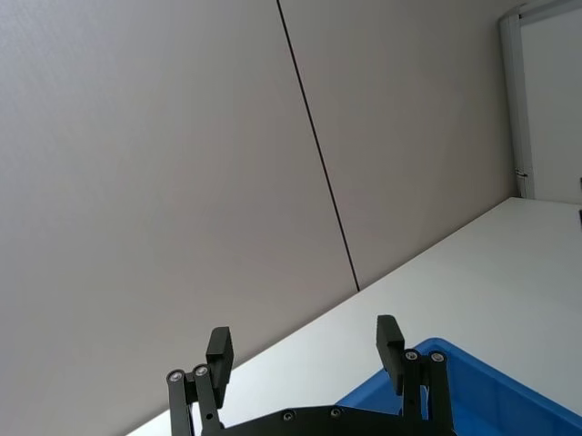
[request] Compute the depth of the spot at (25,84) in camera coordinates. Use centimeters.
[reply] 36 cm.
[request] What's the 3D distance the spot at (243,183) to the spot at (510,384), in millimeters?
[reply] 361 mm.
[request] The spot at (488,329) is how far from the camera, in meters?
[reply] 0.44 m.
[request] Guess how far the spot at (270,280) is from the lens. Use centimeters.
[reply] 53 cm.
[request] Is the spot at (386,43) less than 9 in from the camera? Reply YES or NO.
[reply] NO.
